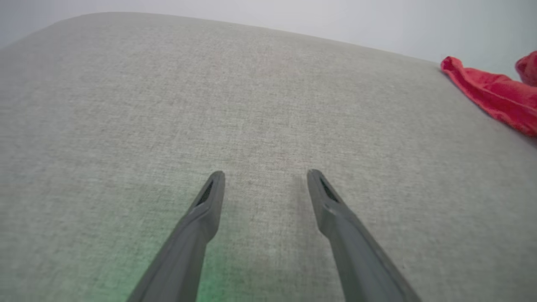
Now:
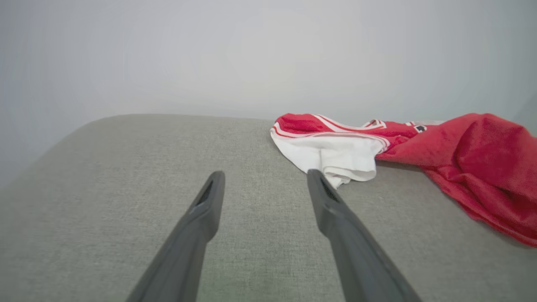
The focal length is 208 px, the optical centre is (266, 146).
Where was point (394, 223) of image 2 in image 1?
[404, 105]
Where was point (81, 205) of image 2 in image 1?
[60, 62]
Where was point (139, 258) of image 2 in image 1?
[121, 101]
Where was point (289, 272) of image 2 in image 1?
[288, 124]
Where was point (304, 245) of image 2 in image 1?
[306, 107]
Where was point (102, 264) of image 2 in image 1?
[79, 103]
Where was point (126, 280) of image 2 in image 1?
[105, 116]
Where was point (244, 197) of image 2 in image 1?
[242, 68]
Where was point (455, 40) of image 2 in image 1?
out of view
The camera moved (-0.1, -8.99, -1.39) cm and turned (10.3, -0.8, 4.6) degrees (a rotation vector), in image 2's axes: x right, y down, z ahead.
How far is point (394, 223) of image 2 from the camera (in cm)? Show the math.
Match in image 1: (404, 105)
Lens distortion: small
With the camera's turn undone = (404, 105) rotated by (-10.3, 0.8, -4.6) degrees = (403, 132)
Shift in y = 132 − 223 = -91 px
Pixels from centre = 132 − 146 = -14 px
Depth = (focal length × move down − pixels from centre × move ahead) / shift = (208 × (-8.99) − (-14) × (-1.39)) / (-91) = (-1869.92 − 19.46) / (-91) = -1889.38 / (-91) = 20.8 cm
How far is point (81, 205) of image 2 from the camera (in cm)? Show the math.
Match in image 1: (60, 62)
Lens distortion: too large to triangulate
Estimated depth ≈ 20.8 cm
